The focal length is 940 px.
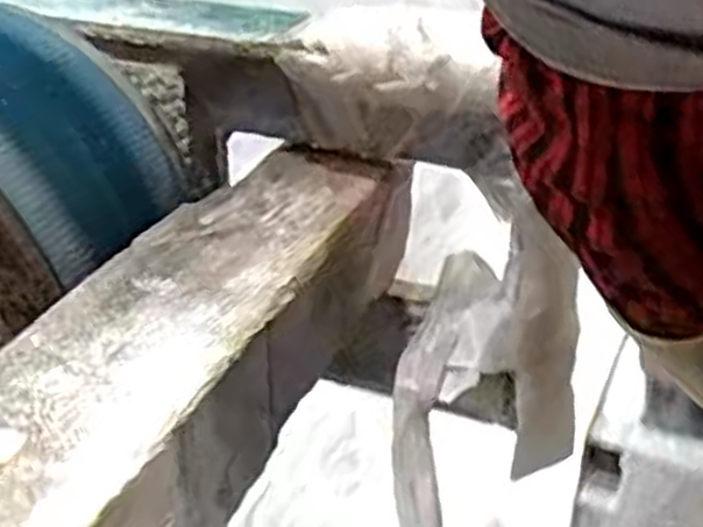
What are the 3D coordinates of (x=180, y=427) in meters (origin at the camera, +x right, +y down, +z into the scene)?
(-0.068, 0.065, 0.373)

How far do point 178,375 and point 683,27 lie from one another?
0.249 meters

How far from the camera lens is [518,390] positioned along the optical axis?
1.857 feet

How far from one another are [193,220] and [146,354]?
0.389ft

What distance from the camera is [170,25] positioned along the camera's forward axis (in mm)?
568

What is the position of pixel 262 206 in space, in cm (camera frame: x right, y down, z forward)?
(-5.0, -3.2, 51.9)

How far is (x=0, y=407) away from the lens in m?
0.369

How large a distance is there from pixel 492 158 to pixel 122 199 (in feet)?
0.696

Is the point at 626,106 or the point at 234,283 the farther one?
the point at 234,283

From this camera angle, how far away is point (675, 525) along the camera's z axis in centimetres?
102.1

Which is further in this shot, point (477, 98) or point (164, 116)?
point (164, 116)

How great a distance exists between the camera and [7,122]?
18.80 inches

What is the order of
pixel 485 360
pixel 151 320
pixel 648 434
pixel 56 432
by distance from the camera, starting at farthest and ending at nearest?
pixel 648 434 → pixel 485 360 → pixel 151 320 → pixel 56 432

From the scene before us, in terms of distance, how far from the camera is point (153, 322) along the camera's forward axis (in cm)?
42.1

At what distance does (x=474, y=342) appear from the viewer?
58.5cm

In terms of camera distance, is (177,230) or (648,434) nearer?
(177,230)

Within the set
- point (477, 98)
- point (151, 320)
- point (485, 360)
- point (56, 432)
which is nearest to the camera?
point (56, 432)

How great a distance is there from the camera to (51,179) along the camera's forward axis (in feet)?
1.663

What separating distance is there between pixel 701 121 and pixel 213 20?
13.99 inches

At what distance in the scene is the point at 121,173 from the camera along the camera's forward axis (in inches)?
21.14

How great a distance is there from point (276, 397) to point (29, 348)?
0.124m

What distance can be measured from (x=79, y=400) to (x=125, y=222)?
187mm

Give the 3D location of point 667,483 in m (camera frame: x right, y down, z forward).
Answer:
(0.337, 0.235, 1.011)
